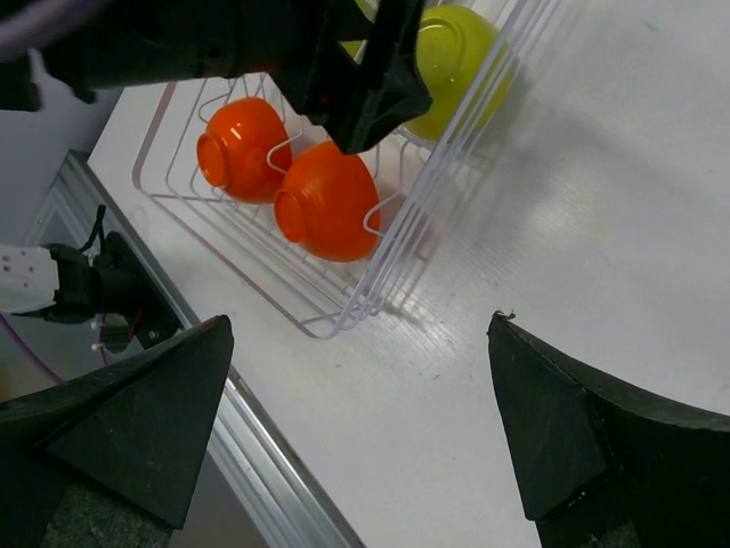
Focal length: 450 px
* **the lime green bowl at (457, 39) ahead of fingertips along the gripper's pointing direction:** 29cm.
* **lateral correction for the dish rack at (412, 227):** Right.
* **left or right from the jaws to the lime green bowl at (457, 39):** Right.
* **forward distance from the fingertips along the gripper's axis to the dish rack:** 21cm.
